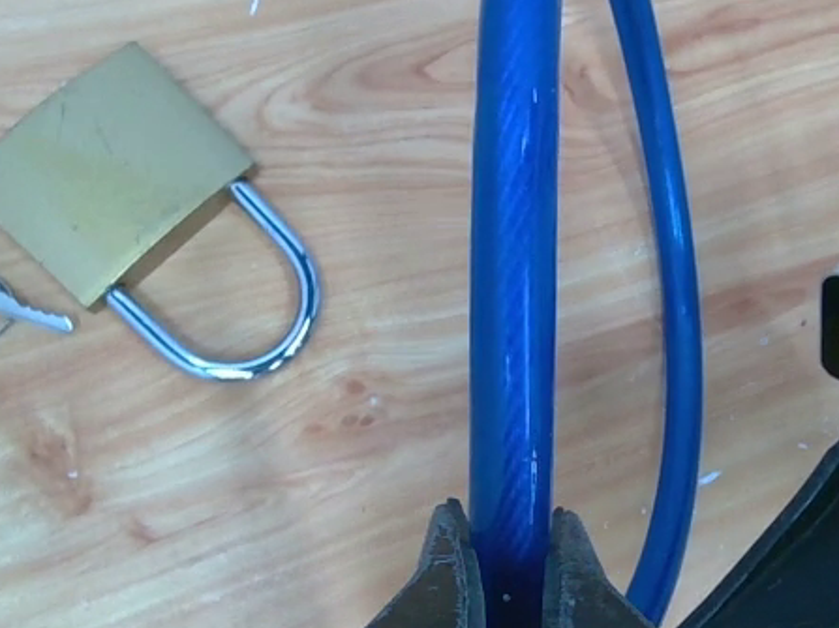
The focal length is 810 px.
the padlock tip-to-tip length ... 100 mm
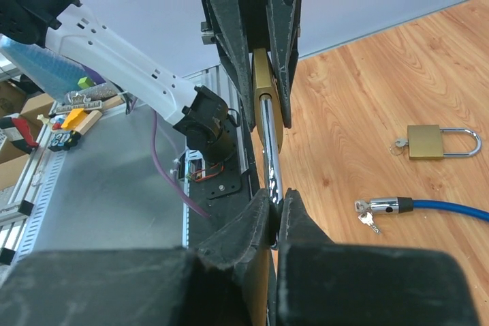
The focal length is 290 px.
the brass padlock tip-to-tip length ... 115 mm
